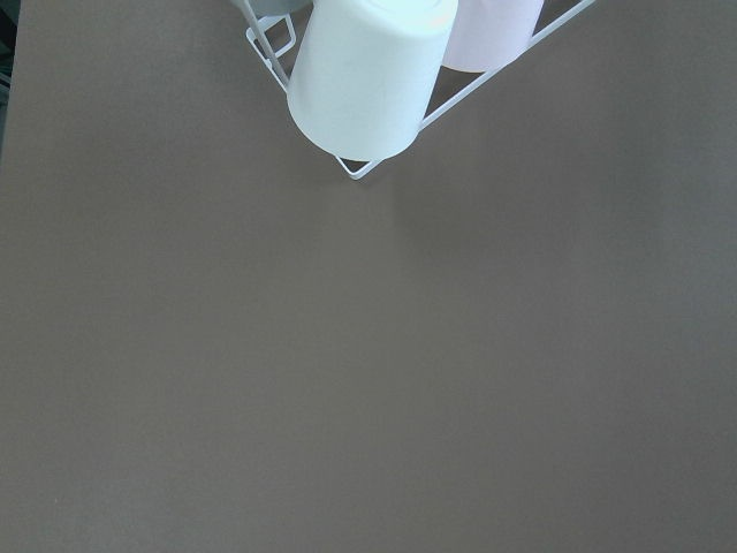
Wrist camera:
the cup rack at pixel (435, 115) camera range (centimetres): 37.4
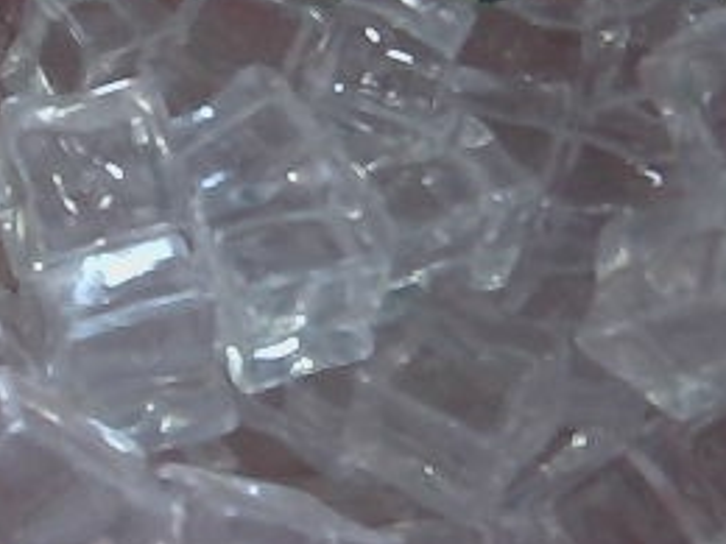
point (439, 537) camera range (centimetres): 16.0
